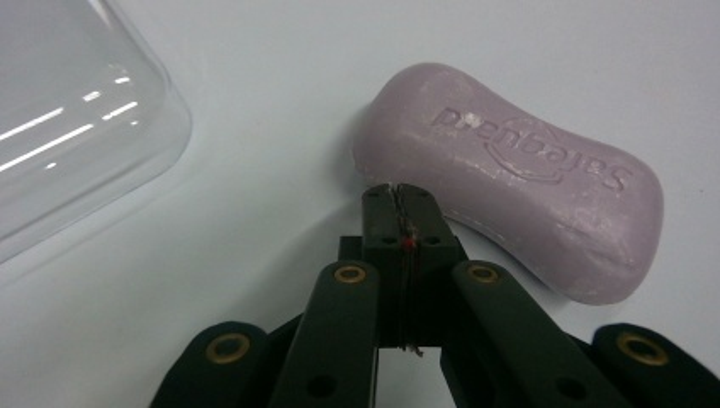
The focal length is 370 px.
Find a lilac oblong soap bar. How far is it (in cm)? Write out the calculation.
Location: (518, 174)
Opposite edges: (376, 97), (652, 257)
Apparent size = √((652 - 376)² + (257 - 97)²) = 319 px
Real size ≈ 9.1 cm
Distance = focal length × real size / apparent size = 370 × 9.1 / 319 = 10.6 cm
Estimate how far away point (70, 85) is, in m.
0.136
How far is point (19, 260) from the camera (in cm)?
11.2
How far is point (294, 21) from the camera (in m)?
0.157
